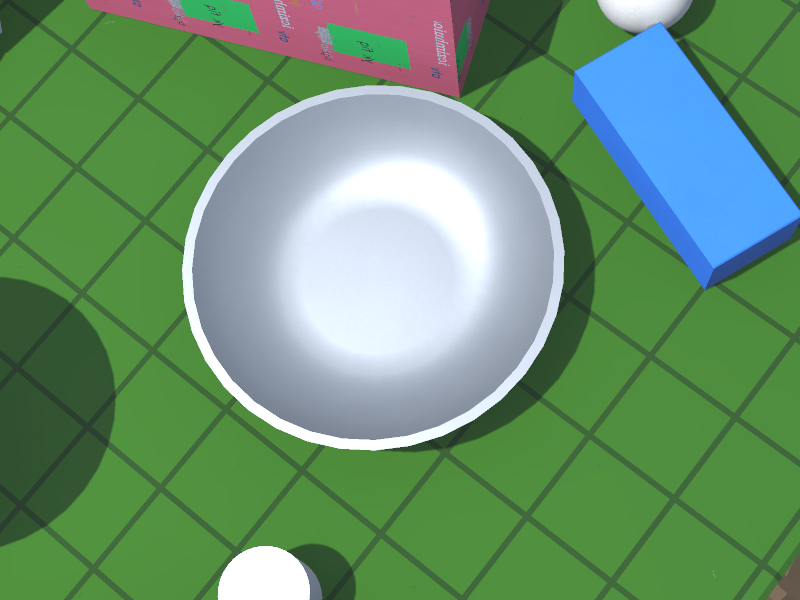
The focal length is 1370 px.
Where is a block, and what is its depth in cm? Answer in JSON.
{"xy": [684, 155], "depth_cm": 40.7}
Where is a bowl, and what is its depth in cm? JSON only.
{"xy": [373, 267], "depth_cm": 42.4}
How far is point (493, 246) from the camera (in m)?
0.420
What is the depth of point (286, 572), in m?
0.378
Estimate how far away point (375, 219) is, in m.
0.428
